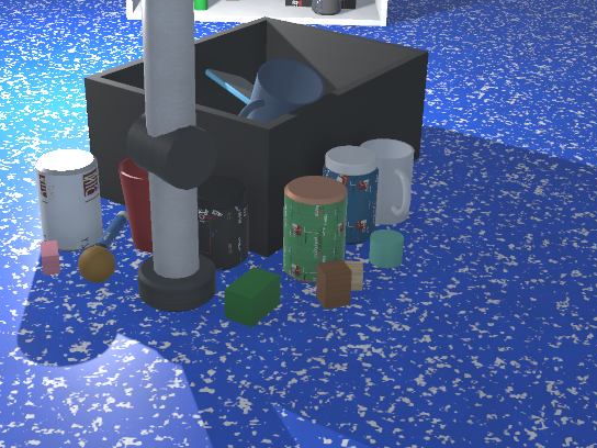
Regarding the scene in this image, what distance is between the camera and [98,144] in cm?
128.1

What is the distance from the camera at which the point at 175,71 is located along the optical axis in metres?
0.951

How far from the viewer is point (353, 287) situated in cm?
110.9

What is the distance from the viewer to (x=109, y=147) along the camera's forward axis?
50.04 inches

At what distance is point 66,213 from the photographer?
1.150m

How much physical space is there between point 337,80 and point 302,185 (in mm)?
427

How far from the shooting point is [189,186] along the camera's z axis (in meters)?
1.001

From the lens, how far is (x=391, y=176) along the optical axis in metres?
1.233

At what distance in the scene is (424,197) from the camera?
134.5 cm

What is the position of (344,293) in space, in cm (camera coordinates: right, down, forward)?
(5.2, 7.9, 107.2)

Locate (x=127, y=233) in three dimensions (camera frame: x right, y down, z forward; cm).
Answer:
(-22.0, 1.2, 122.6)

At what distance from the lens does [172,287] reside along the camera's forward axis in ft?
3.425

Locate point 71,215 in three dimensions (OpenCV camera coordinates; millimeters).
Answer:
(-275, -10, 1152)

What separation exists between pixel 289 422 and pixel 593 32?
1558 millimetres

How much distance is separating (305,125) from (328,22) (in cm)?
103.8

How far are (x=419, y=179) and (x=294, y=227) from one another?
1.185ft

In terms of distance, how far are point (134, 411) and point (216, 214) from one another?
0.284 metres
